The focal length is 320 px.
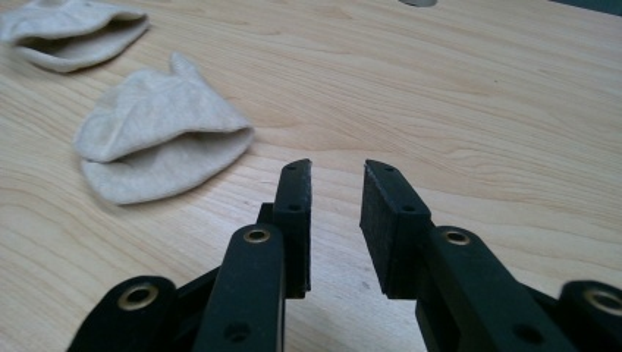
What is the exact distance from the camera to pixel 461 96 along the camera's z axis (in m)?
0.237

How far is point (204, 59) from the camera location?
9.60 inches

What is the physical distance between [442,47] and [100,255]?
0.294 m

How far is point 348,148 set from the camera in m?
0.194

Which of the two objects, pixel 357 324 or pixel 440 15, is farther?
pixel 440 15

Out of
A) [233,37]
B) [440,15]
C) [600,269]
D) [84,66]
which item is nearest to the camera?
[600,269]

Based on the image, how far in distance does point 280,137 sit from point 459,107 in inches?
5.20

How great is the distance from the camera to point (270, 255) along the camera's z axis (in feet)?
0.213

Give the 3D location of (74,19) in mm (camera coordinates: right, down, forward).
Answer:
(-168, -111, 225)

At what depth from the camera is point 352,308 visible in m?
0.135

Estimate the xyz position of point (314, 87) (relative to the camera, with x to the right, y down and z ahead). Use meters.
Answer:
(0.003, -0.064, 0.231)

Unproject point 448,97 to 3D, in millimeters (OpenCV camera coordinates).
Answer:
(102, -58, 235)

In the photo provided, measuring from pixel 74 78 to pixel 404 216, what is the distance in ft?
0.811

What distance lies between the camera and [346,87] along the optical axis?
0.769ft

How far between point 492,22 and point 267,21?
0.227 m

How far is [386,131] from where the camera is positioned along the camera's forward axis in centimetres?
20.7

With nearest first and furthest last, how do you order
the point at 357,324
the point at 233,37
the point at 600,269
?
the point at 357,324, the point at 600,269, the point at 233,37

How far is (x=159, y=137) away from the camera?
6.41 inches

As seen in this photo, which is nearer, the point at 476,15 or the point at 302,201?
the point at 302,201

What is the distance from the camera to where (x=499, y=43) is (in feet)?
0.967

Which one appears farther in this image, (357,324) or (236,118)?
(236,118)

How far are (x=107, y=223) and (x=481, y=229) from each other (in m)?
0.186

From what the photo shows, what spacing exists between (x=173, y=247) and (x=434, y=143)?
16.2 cm
